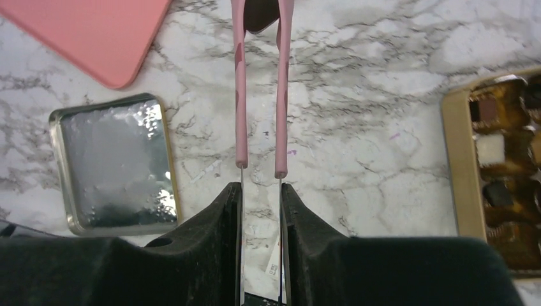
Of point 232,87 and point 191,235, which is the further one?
point 232,87

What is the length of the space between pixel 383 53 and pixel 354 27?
0.141 ft

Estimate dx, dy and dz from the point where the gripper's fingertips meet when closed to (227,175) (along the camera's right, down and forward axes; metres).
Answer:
(-0.051, 0.008, 0.202)

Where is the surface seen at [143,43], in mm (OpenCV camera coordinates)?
(-166, -144, 355)

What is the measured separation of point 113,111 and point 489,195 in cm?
44.9

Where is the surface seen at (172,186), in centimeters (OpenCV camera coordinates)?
(-13.0, 4.2, 36.0)

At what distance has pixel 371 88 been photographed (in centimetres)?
30.3

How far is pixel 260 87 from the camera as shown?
33.0cm

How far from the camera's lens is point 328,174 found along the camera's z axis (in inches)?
12.72

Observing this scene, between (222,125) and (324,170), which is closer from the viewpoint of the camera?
(324,170)

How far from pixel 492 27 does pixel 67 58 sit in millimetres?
510

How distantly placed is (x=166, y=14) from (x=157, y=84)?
0.09 metres

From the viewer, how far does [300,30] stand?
313 millimetres

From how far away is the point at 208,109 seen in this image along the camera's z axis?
1.139ft

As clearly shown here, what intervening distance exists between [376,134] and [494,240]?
0.528ft

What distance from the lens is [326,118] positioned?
317 mm

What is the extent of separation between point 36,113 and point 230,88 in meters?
0.31

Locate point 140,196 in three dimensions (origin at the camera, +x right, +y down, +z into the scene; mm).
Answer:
(-182, 58, 380)

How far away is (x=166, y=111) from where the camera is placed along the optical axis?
360 millimetres

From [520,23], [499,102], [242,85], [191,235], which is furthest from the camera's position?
[520,23]

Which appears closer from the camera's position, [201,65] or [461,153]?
[461,153]

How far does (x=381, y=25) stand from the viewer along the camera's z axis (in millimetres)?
295

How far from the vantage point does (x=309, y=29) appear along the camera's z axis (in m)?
0.31

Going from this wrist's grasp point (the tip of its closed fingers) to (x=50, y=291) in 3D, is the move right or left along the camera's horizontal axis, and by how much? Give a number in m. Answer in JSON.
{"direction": "left", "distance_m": 0.019}

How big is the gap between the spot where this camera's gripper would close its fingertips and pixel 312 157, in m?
0.18

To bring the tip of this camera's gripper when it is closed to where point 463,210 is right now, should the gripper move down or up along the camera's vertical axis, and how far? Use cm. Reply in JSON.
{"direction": "down", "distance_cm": 3.8}

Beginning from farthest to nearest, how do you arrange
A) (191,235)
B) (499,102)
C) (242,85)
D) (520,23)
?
(520,23)
(499,102)
(242,85)
(191,235)
